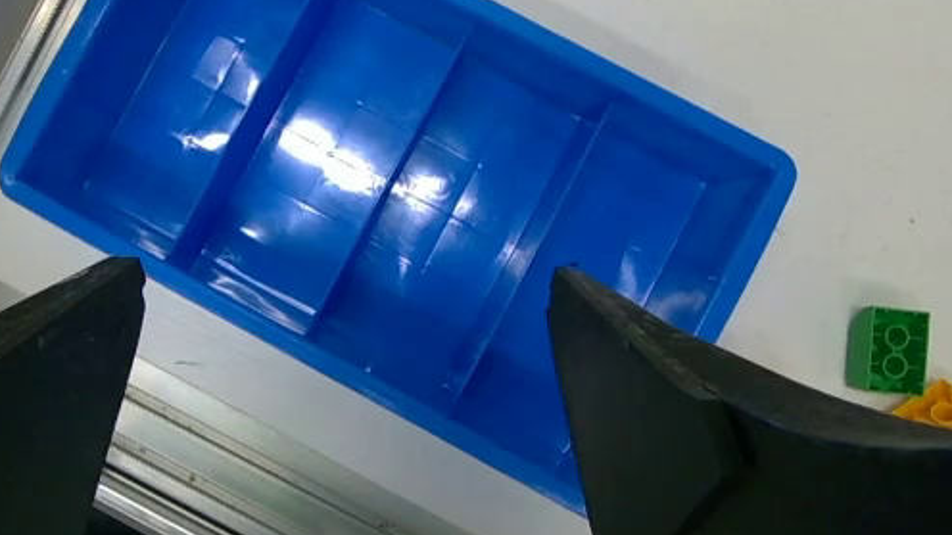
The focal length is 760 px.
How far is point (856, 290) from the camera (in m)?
0.435
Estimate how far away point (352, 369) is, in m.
0.360
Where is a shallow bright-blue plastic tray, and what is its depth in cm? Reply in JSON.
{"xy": [334, 146], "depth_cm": 44.7}
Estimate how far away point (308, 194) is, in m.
0.445
